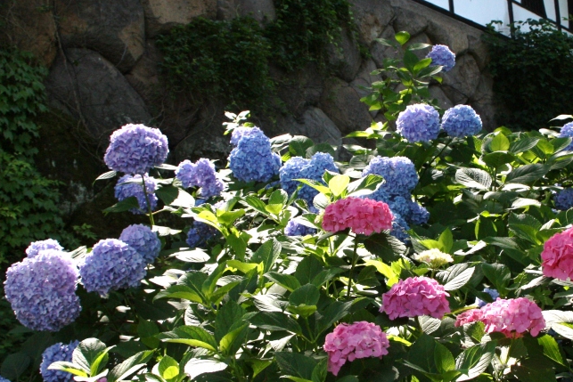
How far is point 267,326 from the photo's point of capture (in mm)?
1879

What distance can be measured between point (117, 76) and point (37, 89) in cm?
77

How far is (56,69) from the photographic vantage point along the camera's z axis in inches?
266

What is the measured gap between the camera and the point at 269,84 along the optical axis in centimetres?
791

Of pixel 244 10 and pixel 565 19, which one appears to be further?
pixel 565 19

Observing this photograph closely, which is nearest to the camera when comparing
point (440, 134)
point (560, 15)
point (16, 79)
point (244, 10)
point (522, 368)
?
point (522, 368)

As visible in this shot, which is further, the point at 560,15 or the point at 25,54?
the point at 560,15

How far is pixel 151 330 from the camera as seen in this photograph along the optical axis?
2.27 metres

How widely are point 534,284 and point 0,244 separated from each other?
4.72 metres

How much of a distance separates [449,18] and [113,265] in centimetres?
957

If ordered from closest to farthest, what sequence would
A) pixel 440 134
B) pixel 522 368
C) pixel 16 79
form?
pixel 522 368, pixel 440 134, pixel 16 79

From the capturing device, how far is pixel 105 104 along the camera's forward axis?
22.7 feet

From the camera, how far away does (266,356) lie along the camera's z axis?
2001 mm

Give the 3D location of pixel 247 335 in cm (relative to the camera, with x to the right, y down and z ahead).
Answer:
(-9, 33, 195)

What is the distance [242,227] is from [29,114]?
3.82 meters

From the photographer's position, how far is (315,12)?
28.5 feet

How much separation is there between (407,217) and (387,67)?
1.54 m

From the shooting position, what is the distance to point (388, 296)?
1.92 m

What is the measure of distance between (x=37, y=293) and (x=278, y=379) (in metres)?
0.85

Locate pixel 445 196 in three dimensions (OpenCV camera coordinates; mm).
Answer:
(630, 22, 3247)

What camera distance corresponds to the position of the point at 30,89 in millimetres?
6409

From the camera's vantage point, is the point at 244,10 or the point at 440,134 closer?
the point at 440,134

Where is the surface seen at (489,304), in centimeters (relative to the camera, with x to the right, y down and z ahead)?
(49, 28, 198)
